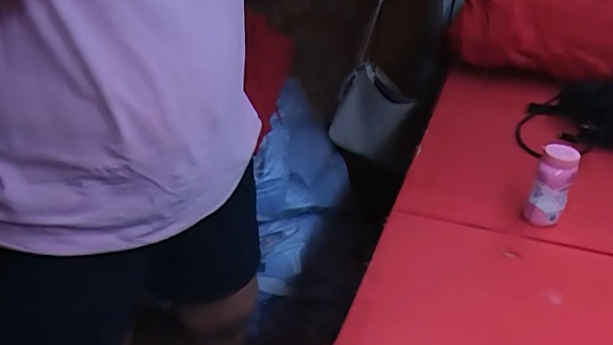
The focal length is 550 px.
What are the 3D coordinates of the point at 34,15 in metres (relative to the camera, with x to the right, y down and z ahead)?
(-0.247, -0.142, 0.503)

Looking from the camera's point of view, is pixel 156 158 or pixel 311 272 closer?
pixel 156 158

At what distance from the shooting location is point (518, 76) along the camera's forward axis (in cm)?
102.1

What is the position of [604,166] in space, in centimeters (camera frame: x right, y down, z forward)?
(44.3, -0.9, 82.4)

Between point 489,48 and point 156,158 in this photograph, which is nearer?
point 156,158

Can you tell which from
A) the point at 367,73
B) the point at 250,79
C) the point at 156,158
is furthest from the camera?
the point at 367,73

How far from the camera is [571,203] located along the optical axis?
0.740 meters

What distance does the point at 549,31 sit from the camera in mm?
1069

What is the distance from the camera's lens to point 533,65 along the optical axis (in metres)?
1.029

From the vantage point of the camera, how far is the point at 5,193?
24.09 inches

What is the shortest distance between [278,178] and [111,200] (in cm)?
72.2

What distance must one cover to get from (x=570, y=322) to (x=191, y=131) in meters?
0.460

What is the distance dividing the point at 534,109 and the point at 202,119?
1.989ft

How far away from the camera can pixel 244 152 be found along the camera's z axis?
0.762 metres

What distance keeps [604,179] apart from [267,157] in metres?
0.728

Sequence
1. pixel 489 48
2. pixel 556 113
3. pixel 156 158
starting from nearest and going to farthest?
pixel 156 158 < pixel 556 113 < pixel 489 48

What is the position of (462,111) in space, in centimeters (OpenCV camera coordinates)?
(27.6, -10.9, 98.1)

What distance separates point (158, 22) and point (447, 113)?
53.9 centimetres

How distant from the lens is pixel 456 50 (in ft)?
3.623

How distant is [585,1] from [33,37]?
102.3 centimetres

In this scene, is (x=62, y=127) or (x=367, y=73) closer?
(x=62, y=127)

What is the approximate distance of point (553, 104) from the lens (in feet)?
3.162

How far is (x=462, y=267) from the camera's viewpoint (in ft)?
2.047
